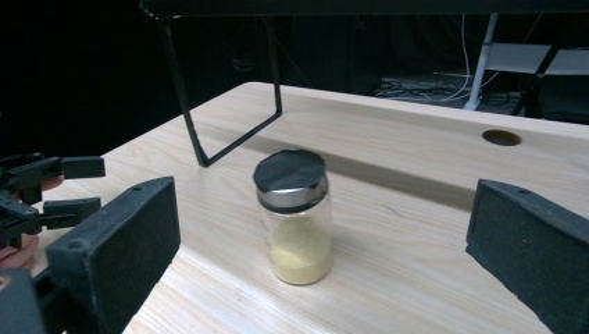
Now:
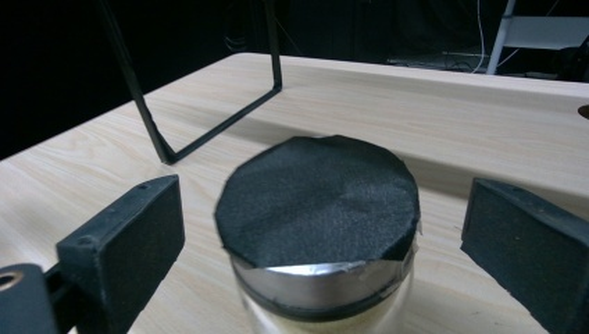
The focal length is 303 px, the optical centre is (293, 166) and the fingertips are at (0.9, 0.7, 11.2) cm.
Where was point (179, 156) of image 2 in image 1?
[212, 161]
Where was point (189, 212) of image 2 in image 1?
[221, 195]
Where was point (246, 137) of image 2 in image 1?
[256, 149]
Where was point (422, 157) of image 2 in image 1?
[371, 164]
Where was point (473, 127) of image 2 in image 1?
[410, 144]
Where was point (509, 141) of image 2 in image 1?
[430, 153]
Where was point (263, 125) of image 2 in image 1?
[268, 141]
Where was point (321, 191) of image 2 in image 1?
[291, 169]
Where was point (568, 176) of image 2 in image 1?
[458, 175]
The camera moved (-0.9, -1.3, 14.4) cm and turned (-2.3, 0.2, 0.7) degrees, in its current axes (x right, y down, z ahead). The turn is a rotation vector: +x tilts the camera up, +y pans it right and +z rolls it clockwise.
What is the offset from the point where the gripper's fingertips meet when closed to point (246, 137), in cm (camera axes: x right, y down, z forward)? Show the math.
Same point in image 1: (256, 149)
Lens distortion: small
Without the rotation = (256, 149) rotated by (2.3, -0.2, -0.7) degrees = (255, 137)
Shift in x = 255 − 246 = 9 px, too small to triangulate
Estimated depth ≈ 32.4 cm
Right of the camera = (x − centre x) × depth ÷ focal length = (246 − 293) × 32.4 ÷ 303 = -5.0 cm
Down from the camera = (y − centre y) × depth ÷ focal length = (137 − 166) × 32.4 ÷ 303 = -3.1 cm
From the fingertips = (right, down, depth) − fingertips = (-5.0, -3.1, 32.4) − (0.9, 0.7, 11.2) = (-5.9, -3.8, 21.2) cm
Would closing now pinch that exact spot? no
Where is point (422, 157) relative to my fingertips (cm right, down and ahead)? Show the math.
Same point in image 1: (371, 164)
Lens distortion: small
Without the rotation = (371, 164) rotated by (2.3, -0.2, -0.7) degrees = (370, 151)
Shift in x = 370 − 422 = -52 px
Pixels from centre = 370 − 293 = 77 px
Depth = (focal length × move right − pixels from centre × move ahead) ÷ shift = (303 × (-0.9) − 77 × 14.4) ÷ (-52) = (-272.7 − 1108.8) ÷ (-52) = -1381.5 ÷ (-52) = 26.6 cm
Right of the camera = (x − centre x) × depth ÷ focal length = (422 − 293) × 26.6 ÷ 303 = 11.3 cm
Down from the camera = (y − centre y) × depth ÷ focal length = (157 − 166) × 26.6 ÷ 303 = -0.8 cm
From the fingertips = (right, down, depth) − fingertips = (11.3, -0.8, 26.6) − (0.9, 0.7, 11.2) = (10.4, -1.5, 15.4) cm
Would closing now pinch that exact spot? no
